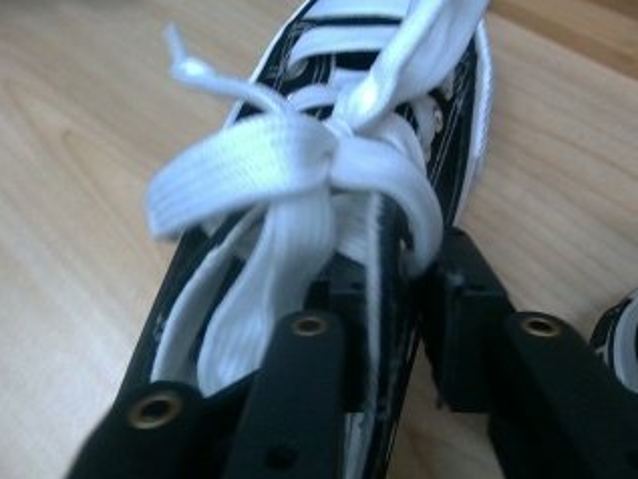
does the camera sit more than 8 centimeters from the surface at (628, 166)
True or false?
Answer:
true
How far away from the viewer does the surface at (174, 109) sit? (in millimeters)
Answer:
approx. 199 millimeters
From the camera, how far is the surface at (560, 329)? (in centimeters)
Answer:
approx. 6.7 centimeters
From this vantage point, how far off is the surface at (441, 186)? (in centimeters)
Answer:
approx. 11.5 centimeters
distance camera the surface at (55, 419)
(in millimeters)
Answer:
approx. 145 millimeters
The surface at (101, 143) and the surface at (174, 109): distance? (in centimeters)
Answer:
approx. 3.4 centimeters
